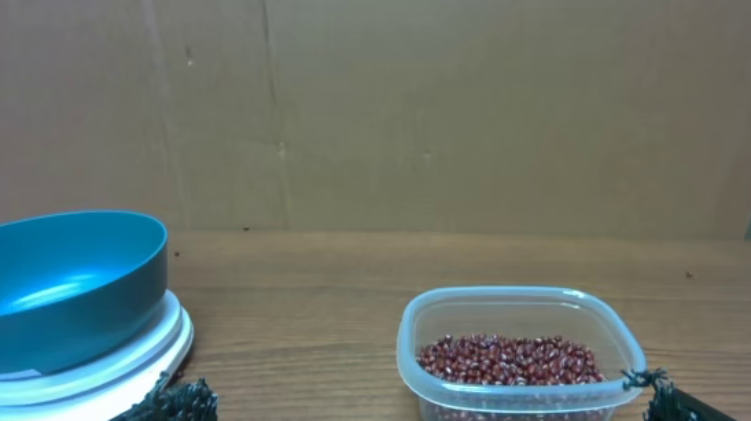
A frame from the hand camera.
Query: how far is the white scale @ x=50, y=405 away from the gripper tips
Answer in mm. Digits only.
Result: 335
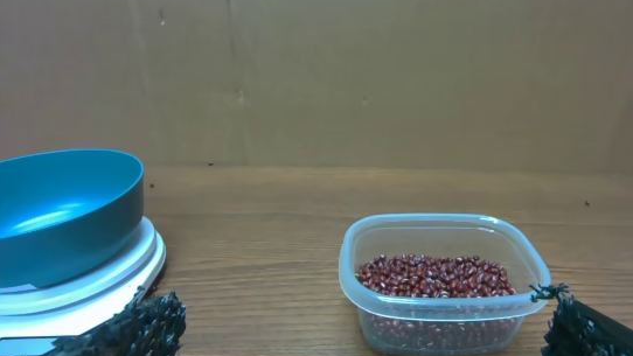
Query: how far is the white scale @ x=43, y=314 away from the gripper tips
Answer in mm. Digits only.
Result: 335
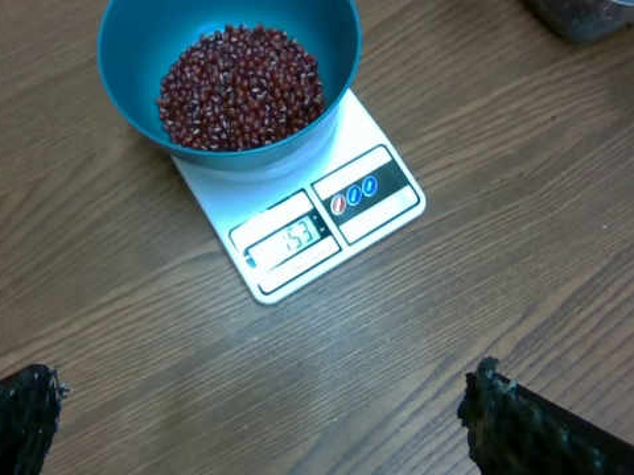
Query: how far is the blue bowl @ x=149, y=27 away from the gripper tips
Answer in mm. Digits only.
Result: 295
